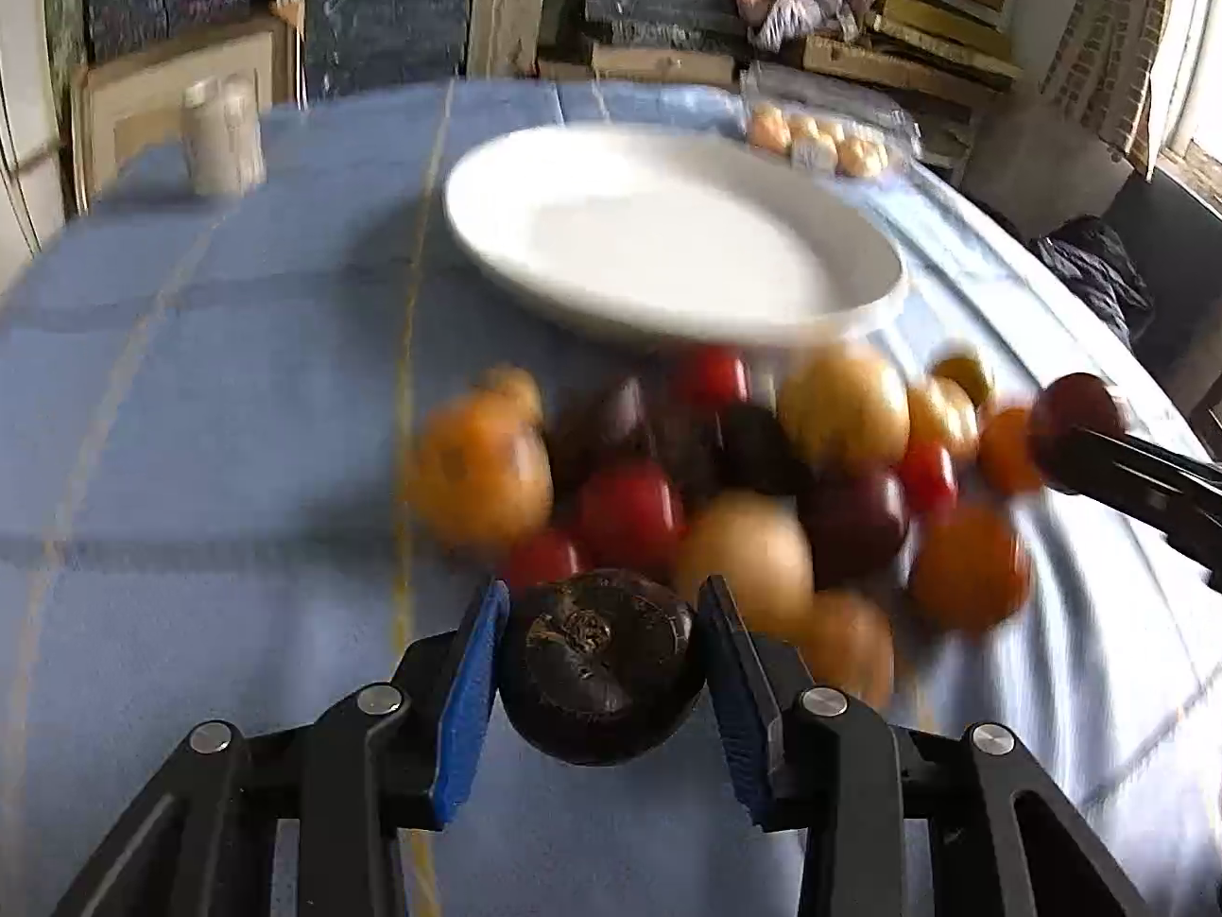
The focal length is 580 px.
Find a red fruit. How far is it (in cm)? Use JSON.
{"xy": [714, 373], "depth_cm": 21.1}
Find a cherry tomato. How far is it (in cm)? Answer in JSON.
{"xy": [629, 523], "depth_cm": 15.8}
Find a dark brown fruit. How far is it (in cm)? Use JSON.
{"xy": [598, 667], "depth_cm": 9.9}
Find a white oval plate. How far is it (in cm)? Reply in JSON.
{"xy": [625, 233], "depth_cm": 31.7}
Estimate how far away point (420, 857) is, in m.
0.115
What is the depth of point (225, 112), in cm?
30.2
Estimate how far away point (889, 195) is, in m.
0.456
